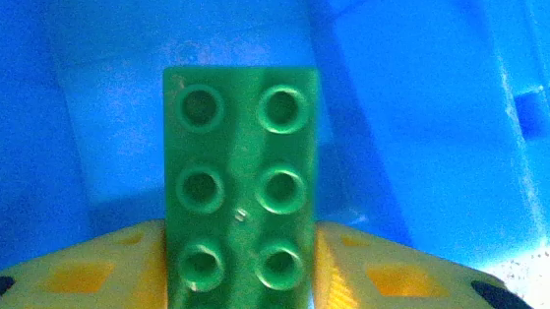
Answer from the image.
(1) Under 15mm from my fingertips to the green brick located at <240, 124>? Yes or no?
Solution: No.
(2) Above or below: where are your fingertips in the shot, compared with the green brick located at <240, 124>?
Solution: Below.
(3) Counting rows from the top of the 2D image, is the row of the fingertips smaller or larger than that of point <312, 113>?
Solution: Larger.
